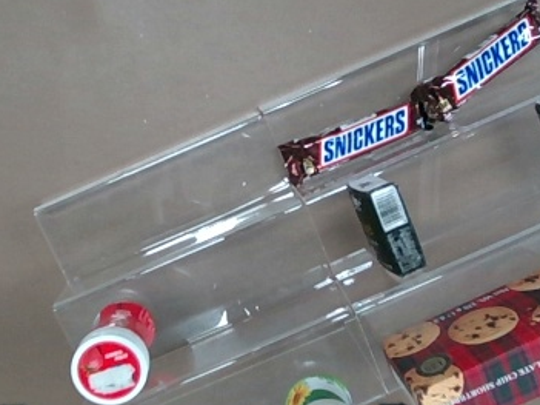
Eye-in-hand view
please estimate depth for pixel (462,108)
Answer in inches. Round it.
Around 23 in.

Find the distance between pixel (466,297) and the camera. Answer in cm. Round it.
Around 51 cm.

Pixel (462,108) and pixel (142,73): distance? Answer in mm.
Around 303 mm.

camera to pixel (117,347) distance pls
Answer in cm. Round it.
Around 39 cm.

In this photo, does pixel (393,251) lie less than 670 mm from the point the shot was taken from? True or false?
True.

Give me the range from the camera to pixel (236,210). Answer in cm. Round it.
Around 58 cm.

